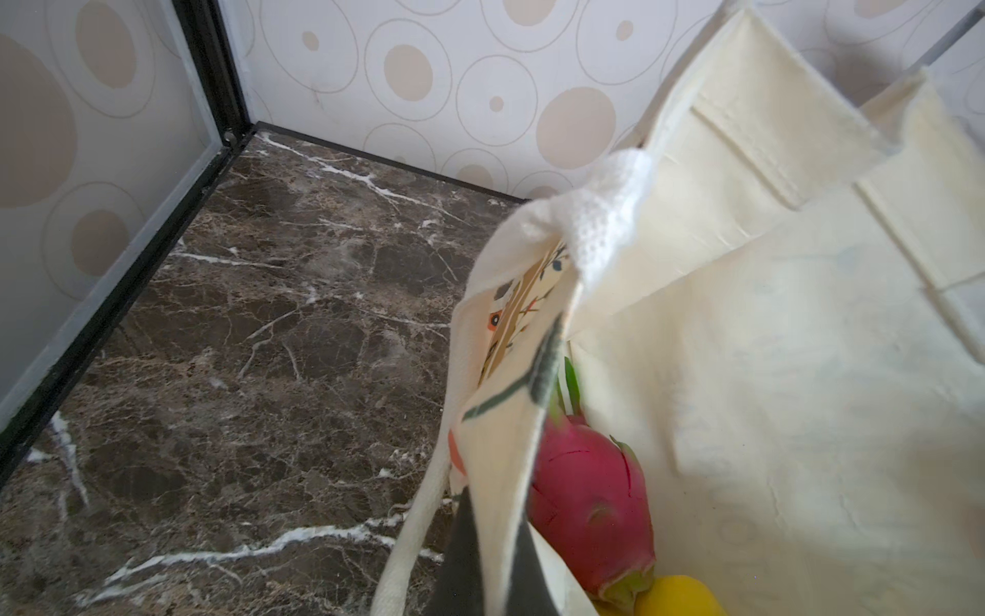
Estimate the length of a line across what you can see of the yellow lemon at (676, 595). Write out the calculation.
Real size ≈ 5.0 cm
Edge pixels: (637, 595), (713, 595)
Apparent size = 713 - 637 = 76 px
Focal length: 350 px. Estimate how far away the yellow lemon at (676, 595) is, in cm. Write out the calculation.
Distance from the camera = focal length * real size / apparent size = 350 * 5.0 / 76 = 23.0 cm
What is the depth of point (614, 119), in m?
0.452
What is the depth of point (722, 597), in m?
0.229
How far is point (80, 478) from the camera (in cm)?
22.7
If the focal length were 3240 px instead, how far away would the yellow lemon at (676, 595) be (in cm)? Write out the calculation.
Distance from the camera = focal length * real size / apparent size = 3240 * 5.0 / 76 = 213.2 cm
